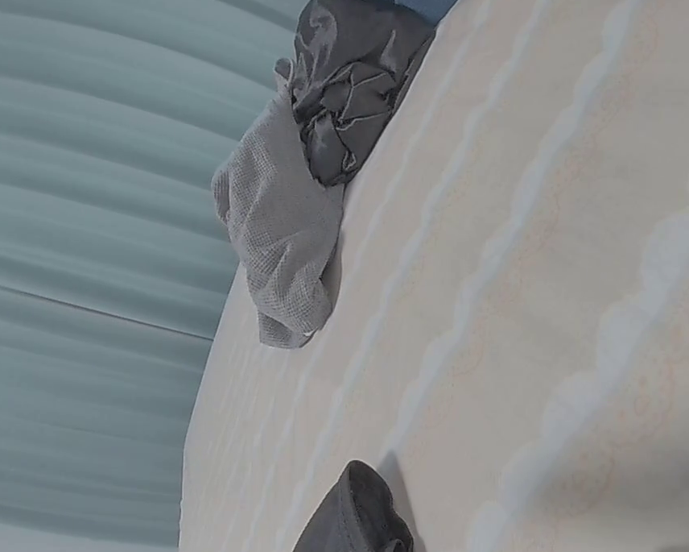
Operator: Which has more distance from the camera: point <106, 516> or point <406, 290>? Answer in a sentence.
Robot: Point <106, 516> is farther.
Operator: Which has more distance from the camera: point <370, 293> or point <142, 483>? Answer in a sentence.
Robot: Point <142, 483> is farther.
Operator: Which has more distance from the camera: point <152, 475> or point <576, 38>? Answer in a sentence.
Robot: Point <152, 475> is farther.
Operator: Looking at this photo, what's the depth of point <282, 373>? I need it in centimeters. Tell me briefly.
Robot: Roughly 43.2 centimetres.
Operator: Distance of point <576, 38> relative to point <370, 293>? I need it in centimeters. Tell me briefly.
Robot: Approximately 19.0 centimetres.
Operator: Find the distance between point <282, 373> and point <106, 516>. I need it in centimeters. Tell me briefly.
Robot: ~244.6 centimetres
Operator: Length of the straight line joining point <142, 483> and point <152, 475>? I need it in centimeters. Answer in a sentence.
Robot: The distance is about 10.2 centimetres.
